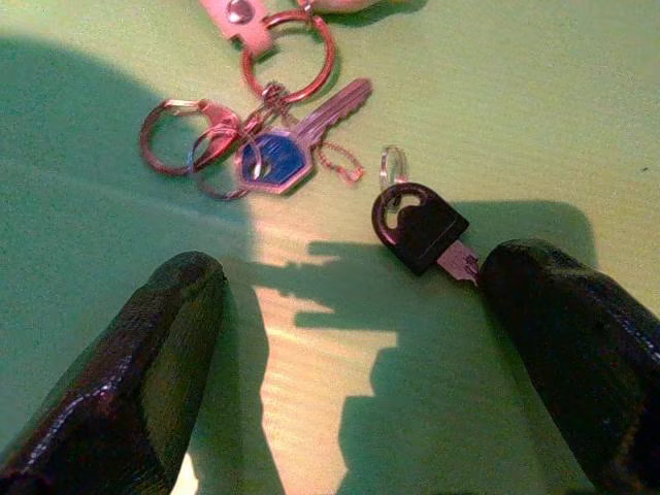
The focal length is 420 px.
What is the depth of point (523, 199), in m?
0.112
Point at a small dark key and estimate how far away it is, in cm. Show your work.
Position in the image: (423, 239)
Edge pixels: (383, 191), (476, 281)
Size in pixels = √((476 − 383)² + (281 − 191)²) = 129 px
Physical size ≈ 3.2 cm
Depth = focal length × physical size / size in pixels = 420 × 3.2 / 129 = 10.4 cm
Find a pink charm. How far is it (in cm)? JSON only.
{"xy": [239, 18], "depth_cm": 11.7}
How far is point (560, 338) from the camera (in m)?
0.075
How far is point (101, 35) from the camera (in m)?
0.128
